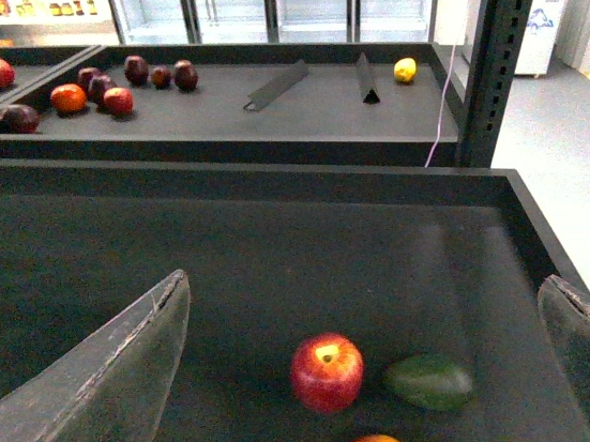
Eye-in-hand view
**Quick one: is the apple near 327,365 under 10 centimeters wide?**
Yes

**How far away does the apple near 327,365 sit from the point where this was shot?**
Approx. 45.4 centimeters

